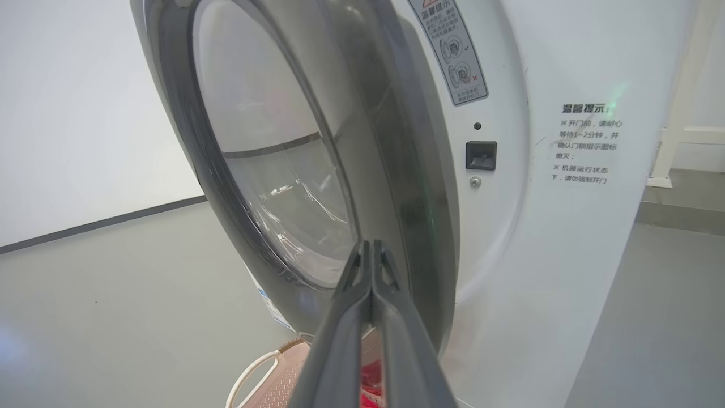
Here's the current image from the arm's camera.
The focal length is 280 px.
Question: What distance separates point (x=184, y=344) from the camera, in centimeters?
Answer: 64

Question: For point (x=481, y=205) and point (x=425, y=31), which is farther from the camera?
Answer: point (x=481, y=205)

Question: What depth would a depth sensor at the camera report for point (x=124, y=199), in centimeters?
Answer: 127

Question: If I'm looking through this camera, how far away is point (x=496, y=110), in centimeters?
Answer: 18

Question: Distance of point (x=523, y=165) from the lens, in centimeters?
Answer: 18

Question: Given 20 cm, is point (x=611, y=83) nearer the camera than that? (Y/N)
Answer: Y

